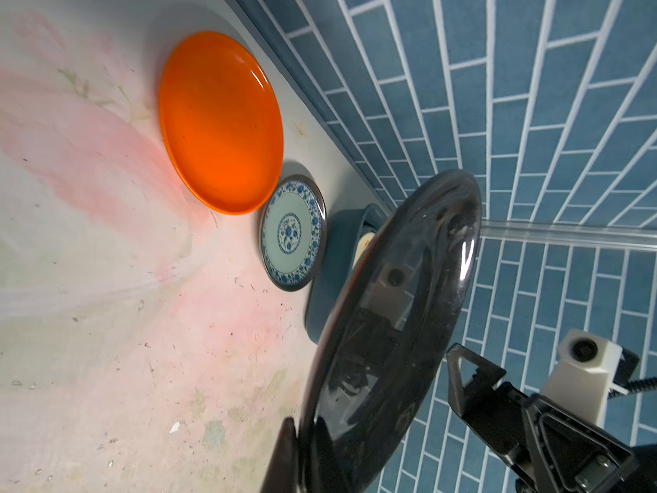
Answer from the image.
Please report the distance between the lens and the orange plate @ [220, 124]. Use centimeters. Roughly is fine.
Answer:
About 28 cm
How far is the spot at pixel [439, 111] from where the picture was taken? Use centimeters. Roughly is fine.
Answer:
About 40 cm
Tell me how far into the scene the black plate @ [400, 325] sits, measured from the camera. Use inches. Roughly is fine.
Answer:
About 5 in
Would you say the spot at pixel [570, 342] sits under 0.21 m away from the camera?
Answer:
Nope
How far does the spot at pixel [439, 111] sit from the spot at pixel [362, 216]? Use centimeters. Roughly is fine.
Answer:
About 16 cm
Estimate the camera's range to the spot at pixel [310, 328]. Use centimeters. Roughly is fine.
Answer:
About 44 cm
